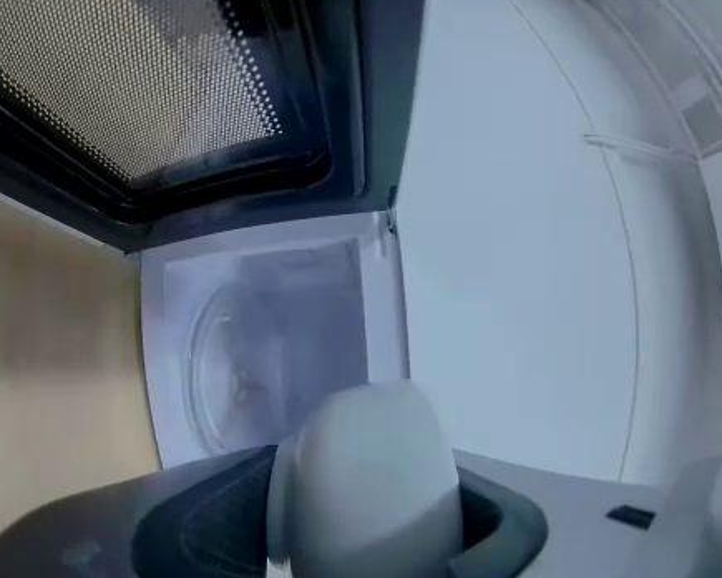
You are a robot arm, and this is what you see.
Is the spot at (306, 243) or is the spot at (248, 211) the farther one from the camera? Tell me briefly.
the spot at (306, 243)

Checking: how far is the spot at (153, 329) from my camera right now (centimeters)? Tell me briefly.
Depth: 17.4cm.

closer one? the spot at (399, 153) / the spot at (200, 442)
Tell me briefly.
Pretty sure it's the spot at (399, 153).

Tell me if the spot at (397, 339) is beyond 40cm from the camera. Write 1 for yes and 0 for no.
0

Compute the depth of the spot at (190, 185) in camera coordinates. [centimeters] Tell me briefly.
It's about 13.4cm away.

